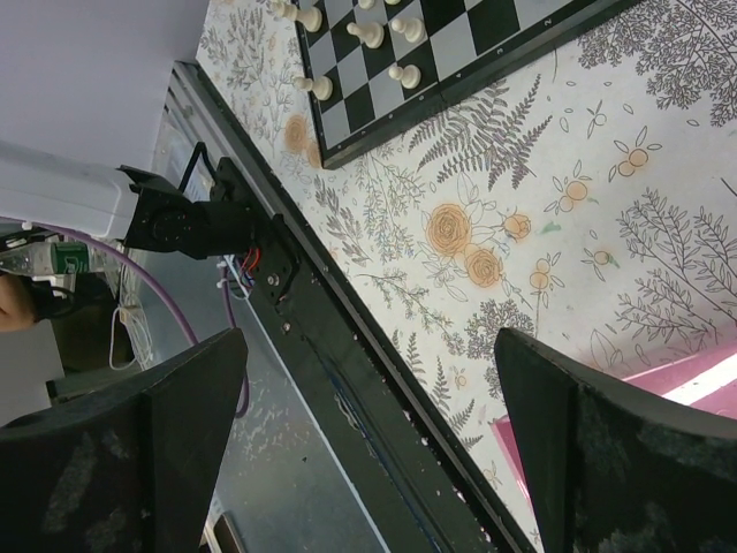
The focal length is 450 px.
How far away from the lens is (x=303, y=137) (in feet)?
1.493

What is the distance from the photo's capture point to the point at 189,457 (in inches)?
4.13

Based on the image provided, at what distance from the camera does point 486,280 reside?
1.059 feet

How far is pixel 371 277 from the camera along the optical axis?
1.337 ft

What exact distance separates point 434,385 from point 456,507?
100 mm

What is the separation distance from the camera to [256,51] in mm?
500

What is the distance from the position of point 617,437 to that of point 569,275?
0.222 metres

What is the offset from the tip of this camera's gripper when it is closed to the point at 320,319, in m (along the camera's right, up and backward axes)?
(-0.052, -0.020, -0.314)

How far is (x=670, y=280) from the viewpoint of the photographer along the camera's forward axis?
0.792 ft

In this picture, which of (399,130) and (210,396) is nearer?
(210,396)

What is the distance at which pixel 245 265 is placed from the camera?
546 mm

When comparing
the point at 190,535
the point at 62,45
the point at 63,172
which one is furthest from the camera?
the point at 62,45

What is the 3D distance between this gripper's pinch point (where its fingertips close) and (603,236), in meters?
0.184

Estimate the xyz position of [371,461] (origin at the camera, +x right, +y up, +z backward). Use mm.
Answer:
(-2, -172, -431)

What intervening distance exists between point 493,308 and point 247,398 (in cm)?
39.4

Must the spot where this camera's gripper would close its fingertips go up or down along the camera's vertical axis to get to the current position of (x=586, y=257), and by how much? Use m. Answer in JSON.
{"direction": "up", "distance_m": 0.034}

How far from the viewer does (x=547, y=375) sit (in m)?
0.106

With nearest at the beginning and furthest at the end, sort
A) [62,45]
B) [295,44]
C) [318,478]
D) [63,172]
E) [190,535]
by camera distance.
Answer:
[190,535] → [63,172] → [295,44] → [318,478] → [62,45]

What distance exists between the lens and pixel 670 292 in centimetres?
24.2

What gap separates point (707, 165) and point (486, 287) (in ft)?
0.479

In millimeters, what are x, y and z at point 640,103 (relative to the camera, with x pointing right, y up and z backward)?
(145, 97, -242)

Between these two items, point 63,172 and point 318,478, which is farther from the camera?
point 318,478

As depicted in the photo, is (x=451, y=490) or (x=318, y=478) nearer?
(x=451, y=490)

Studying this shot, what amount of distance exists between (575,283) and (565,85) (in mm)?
120

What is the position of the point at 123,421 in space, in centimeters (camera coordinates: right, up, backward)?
(-4.4, -2.5, -7.9)

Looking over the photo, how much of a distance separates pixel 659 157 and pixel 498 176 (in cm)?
9.7

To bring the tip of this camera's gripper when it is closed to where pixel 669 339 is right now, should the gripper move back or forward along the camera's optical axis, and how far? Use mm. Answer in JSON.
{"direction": "forward", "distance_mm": 96}
